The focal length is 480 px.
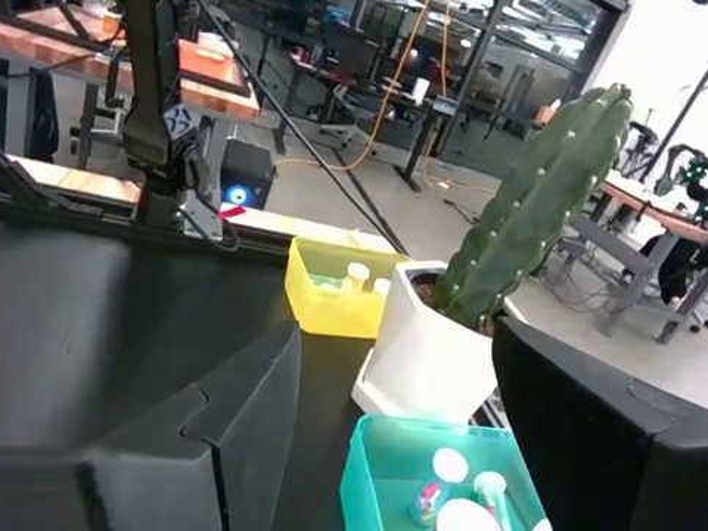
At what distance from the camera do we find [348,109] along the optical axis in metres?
4.551

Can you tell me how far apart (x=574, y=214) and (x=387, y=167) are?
4.343 metres

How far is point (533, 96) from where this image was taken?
4.851 m

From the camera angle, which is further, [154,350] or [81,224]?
[81,224]

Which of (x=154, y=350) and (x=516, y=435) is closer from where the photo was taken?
(x=516, y=435)

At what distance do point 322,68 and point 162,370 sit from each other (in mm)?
3805

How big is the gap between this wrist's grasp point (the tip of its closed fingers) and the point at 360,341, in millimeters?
466

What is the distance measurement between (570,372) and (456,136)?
515.3cm

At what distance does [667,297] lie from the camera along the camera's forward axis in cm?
310.2

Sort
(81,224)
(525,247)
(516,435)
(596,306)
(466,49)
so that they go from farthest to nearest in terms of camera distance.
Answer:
(466,49)
(596,306)
(81,224)
(525,247)
(516,435)

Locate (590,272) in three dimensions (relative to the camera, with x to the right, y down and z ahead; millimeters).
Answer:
(1790, 50, 3593)

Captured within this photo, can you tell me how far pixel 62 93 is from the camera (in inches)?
95.30

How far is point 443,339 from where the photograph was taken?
0.401 meters

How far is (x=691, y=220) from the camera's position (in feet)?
9.043

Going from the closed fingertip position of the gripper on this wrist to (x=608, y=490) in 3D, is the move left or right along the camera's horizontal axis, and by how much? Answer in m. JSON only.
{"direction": "right", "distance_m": 0.024}

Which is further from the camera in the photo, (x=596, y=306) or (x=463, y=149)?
(x=463, y=149)

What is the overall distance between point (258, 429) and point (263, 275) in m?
0.559

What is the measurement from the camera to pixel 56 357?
1.317 feet

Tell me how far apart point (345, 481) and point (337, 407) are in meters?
0.101

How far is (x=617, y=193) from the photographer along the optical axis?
9.722 ft

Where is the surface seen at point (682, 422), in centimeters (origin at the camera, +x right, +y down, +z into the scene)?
(4.2, 2.0, 6.1)

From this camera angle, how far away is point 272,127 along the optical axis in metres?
4.006

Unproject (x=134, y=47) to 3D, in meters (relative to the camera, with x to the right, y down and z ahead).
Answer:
(-0.221, -0.220, 0.484)

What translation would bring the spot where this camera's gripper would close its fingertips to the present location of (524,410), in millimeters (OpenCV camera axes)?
(20, 10, -18)

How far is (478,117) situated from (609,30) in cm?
154.6

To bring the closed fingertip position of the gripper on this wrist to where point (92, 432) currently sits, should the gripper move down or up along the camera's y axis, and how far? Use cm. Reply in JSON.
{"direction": "down", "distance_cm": 10.5}

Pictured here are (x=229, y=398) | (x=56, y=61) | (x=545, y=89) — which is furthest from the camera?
(x=545, y=89)
